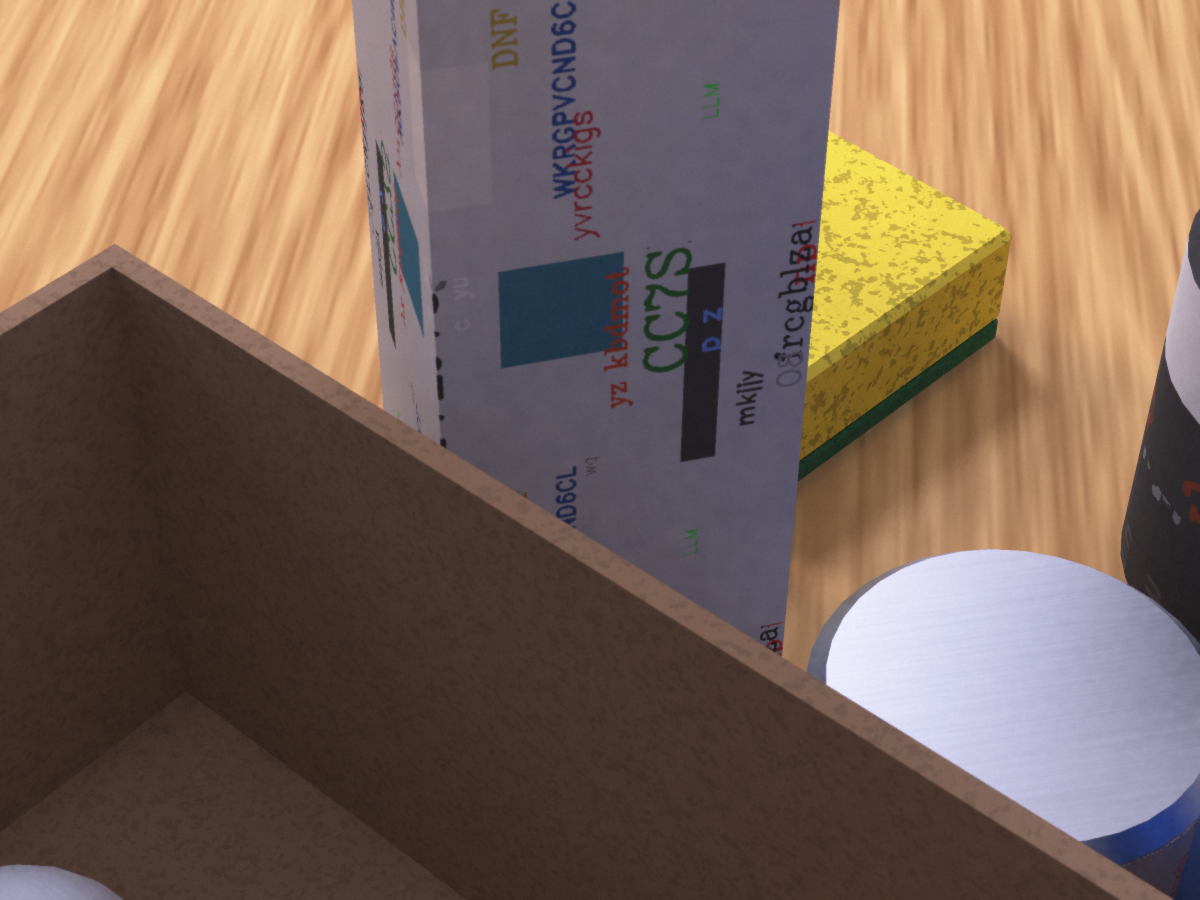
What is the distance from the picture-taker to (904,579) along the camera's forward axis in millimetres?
485

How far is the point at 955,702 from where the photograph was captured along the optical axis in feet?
1.512

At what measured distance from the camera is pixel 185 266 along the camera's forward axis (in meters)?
0.616

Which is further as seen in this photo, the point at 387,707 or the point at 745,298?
the point at 387,707

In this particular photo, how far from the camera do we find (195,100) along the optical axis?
0.672m

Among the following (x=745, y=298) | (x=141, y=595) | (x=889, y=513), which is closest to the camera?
(x=745, y=298)

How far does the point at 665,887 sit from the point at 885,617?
3.70 inches

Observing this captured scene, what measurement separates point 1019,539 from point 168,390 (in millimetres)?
211

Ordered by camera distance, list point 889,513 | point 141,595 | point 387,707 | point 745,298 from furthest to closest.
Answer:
point 889,513, point 141,595, point 387,707, point 745,298

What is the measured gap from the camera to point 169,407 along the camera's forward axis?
0.438 meters

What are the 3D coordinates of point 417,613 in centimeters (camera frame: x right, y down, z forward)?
(-3.3, 2.9, 41.6)

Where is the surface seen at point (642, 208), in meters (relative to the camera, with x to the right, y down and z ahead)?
(0.007, -0.040, 0.389)

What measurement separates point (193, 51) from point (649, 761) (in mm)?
369

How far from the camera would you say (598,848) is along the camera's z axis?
16.40 inches

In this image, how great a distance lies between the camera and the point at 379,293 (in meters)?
0.465

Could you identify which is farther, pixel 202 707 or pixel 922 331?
pixel 922 331

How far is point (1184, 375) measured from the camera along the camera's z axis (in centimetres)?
47.8

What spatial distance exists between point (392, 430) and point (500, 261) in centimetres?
3.4

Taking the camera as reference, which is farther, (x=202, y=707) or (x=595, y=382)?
(x=202, y=707)

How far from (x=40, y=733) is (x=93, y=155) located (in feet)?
0.755

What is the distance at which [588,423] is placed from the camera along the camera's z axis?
1.374 feet

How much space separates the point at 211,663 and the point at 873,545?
156 millimetres

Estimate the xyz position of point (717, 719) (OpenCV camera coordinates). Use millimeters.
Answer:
(19, 43, 368)
